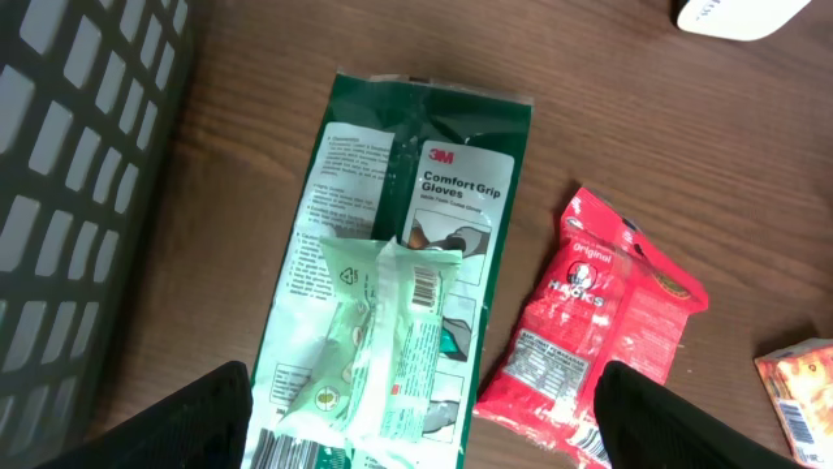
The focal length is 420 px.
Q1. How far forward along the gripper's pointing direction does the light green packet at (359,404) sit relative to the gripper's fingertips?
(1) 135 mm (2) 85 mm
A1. 2

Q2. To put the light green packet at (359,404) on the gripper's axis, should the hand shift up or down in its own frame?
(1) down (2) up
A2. 1

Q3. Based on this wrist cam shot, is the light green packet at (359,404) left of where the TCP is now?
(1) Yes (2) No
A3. 1

